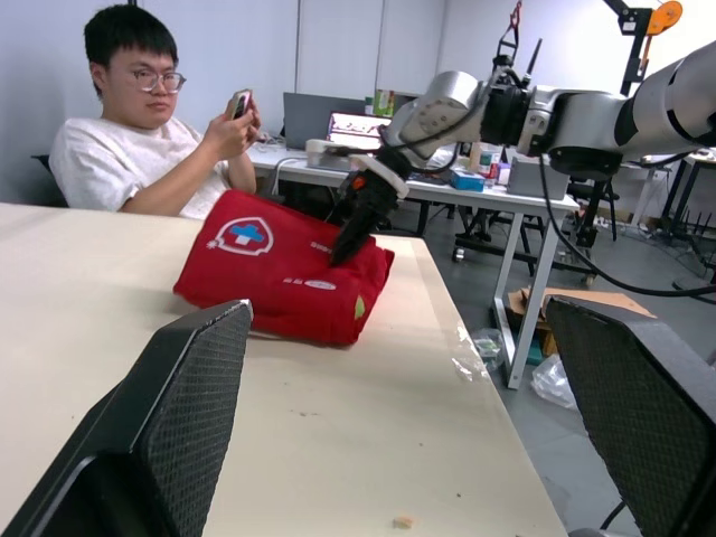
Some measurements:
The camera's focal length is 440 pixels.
the point at x=574, y=151 distance from viewpoint (m): 0.389
the point at x=275, y=238 distance from viewpoint (m): 0.434
the point at x=357, y=217 distance from viewpoint (m): 0.444
the point at x=627, y=115 distance from viewpoint (m): 0.355
the point at x=646, y=493 distance from viewpoint (m): 0.070
the point at x=176, y=329 distance from viewpoint (m): 0.075
the point at x=342, y=309 camera depth (m): 0.394
